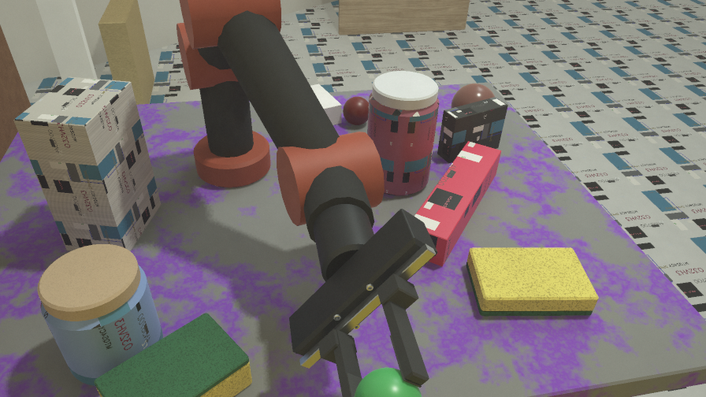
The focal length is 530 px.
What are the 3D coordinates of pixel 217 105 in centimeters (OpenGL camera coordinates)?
(-15.8, 10.8, -61.9)

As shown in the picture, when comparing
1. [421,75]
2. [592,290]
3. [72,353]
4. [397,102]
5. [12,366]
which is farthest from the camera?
[421,75]

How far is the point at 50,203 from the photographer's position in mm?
532

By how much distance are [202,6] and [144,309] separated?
257 millimetres

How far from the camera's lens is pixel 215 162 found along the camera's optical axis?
0.652 metres

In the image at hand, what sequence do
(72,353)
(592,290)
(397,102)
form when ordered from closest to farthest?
1. (72,353)
2. (592,290)
3. (397,102)

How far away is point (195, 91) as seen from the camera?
8.547ft

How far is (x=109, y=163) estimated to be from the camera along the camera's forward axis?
1.693 feet

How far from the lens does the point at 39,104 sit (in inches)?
19.58

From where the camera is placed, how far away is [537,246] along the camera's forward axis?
59.8cm

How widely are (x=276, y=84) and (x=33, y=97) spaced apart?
2.536 meters

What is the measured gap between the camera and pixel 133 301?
0.416m

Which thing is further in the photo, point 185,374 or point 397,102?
point 397,102

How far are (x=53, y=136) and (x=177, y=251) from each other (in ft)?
0.555

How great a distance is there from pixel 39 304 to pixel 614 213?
189.7cm

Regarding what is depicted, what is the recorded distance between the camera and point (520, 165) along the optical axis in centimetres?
72.9

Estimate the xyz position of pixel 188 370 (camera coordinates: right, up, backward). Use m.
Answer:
(-0.130, -0.136, -0.419)

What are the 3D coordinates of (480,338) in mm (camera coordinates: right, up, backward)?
(119, -131, -496)

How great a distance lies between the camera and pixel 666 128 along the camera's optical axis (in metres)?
2.447

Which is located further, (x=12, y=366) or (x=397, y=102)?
(x=397, y=102)

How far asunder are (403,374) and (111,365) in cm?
25.8

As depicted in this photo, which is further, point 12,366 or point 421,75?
point 421,75

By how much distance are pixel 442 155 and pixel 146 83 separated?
2.087m
